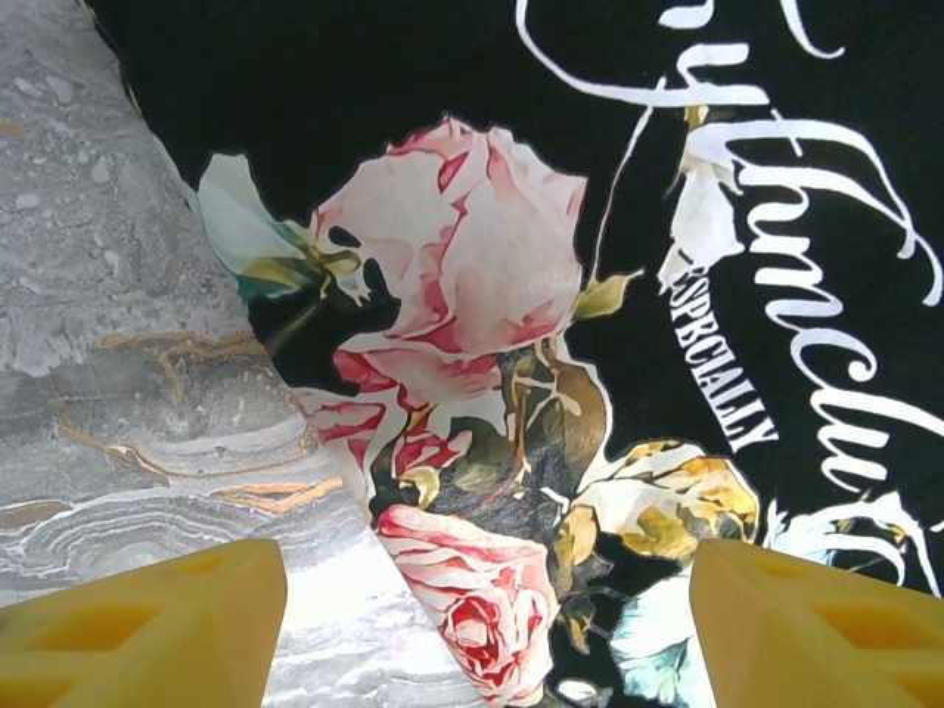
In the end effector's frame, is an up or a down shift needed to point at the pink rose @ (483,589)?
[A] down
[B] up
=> [A] down
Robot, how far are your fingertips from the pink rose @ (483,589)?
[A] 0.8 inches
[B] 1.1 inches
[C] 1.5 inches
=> [C] 1.5 inches
